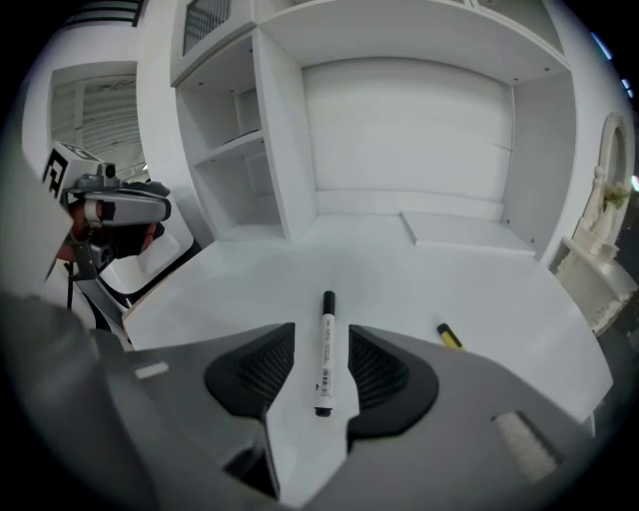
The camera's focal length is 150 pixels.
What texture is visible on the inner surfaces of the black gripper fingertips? The inner surfaces of the black fingertips are covered with fine ridges.
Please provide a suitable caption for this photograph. A gripper is poised around a marker on a white desk with built-in shelving.
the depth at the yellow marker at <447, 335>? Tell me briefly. 132mm from the camera.
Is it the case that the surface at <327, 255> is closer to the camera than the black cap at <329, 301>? no
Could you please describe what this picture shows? The picture shows a wide-angle view from a gripper with two black fingertips on either side of a white marker with black ends, above a white desk with shelves, while a yellow and black object lies to the right and another device is visible at the left.
